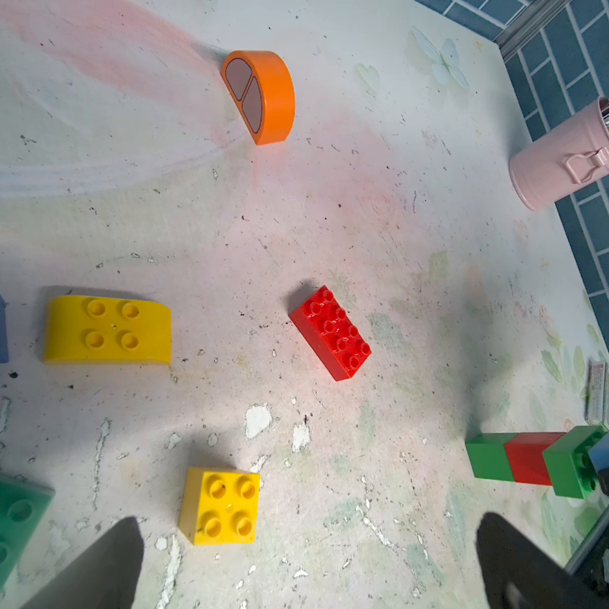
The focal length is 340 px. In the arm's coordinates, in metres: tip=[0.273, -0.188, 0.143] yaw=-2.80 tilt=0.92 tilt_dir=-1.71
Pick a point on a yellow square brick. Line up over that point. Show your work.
Yellow square brick: pixel (98, 331)
Spot straight below the gripper: (211, 485)
Error right in the picture ~ -0.061 m
Error up in the picture ~ 0.071 m
Picture right, in the arm's axes = (cos(yaw), sin(yaw)) = (cos(-2.80), sin(-2.80)) = (-0.942, -0.335)
Picture up, in the arm's axes = (-sin(yaw), cos(yaw)) = (0.335, -0.942)
Move = error right * picture right + error up * picture up = -0.061 * (-0.942, -0.335) + 0.071 * (0.335, -0.942) = (0.081, -0.046) m
Goal = tip + move = (0.273, -0.188) + (0.081, -0.046) = (0.354, -0.234) m
Length of the move = sqrt(0.081**2 + (-0.046)**2) = 0.093 m
Lined up before moving (within 0.02 m)? 0.093 >= 0.02, so no
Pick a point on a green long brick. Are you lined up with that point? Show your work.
Green long brick: pixel (484, 449)
Spot straight below the gripper: (211, 485)
Error right in the picture ~ 0.255 m
Error up in the picture ~ 0.013 m
Picture right, in the arm's axes = (cos(yaw), sin(yaw)) = (cos(-2.80), sin(-2.80)) = (-0.942, -0.335)
Picture up, in the arm's axes = (-sin(yaw), cos(yaw)) = (0.335, -0.942)
Move = error right * picture right + error up * picture up = 0.255 * (-0.942, -0.335) + 0.013 * (0.335, -0.942) = (-0.236, -0.098) m
Goal = tip + move = (0.273, -0.188) + (-0.236, -0.098) = (0.037, -0.286) m
Length of the move = sqrt((-0.236)**2 + (-0.098)**2) = 0.256 m
Lined up (within 0.02 m)? 0.256 >= 0.02, so no
